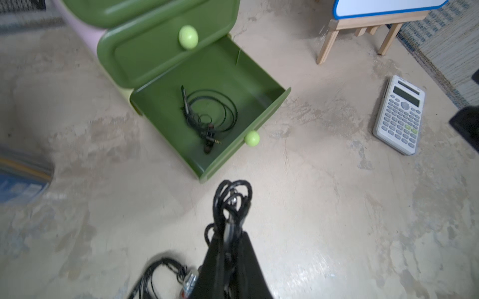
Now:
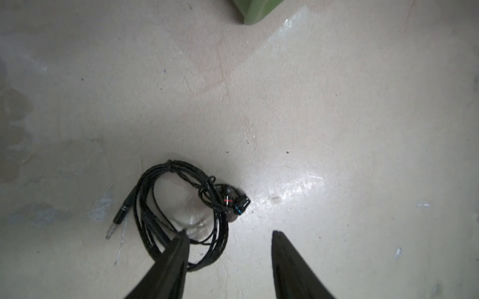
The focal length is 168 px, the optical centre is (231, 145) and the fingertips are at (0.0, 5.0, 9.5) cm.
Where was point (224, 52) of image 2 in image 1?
[193, 194]
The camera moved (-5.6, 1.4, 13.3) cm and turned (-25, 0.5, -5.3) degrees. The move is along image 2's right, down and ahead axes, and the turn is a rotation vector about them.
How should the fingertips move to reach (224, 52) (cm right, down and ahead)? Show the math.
Same point in image 1: (193, 194)
Lens distortion: small, but non-square pixels can throw off triangulation
Depth ≈ 12.2 cm
Right of the camera ≈ -0.6 cm
Down from the camera ≈ -6.3 cm
From the fingertips = (right, down, depth) - fingertips = (-0.6, -6.3, 12.2) - (0.0, 5.0, 9.5) = (-0.6, -11.3, 2.7) cm
Between the fingers? no
